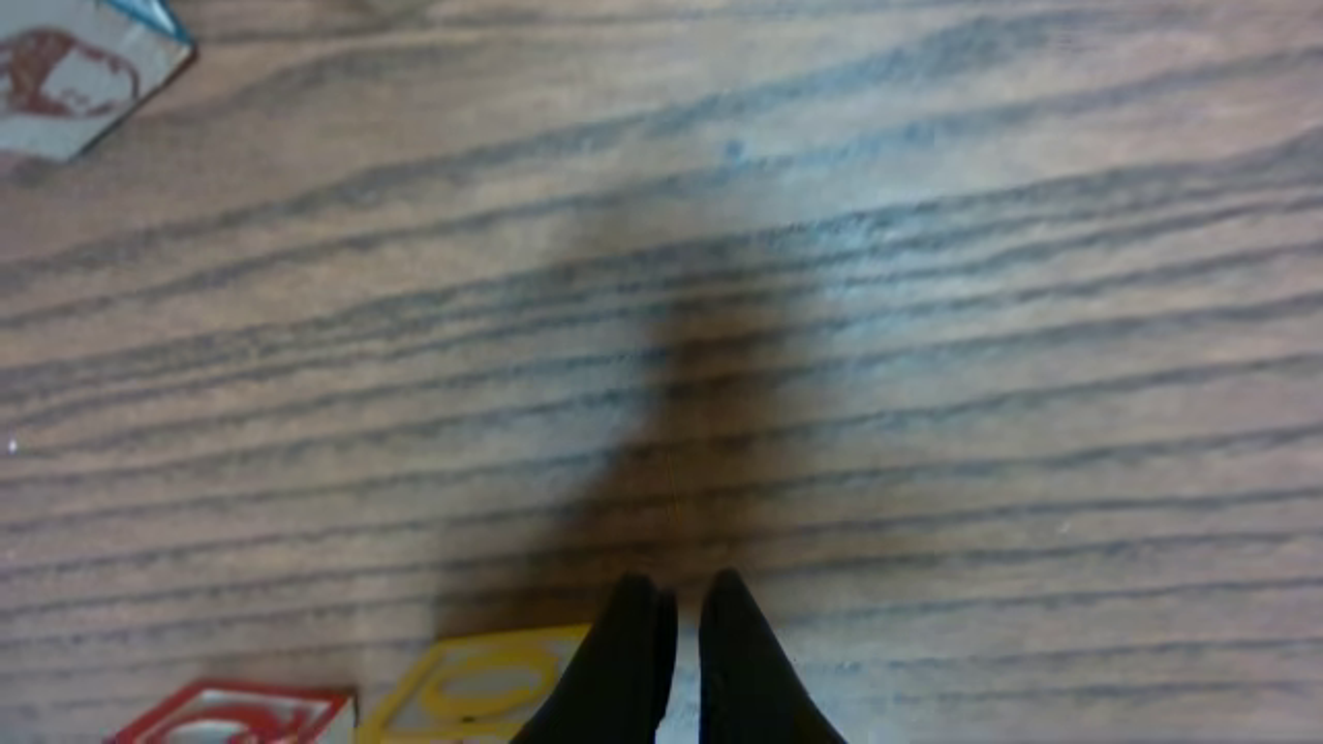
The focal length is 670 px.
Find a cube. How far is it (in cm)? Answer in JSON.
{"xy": [218, 711], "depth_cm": 10.9}
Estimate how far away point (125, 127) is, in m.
0.112
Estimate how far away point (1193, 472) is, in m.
0.102
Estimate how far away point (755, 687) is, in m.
0.065
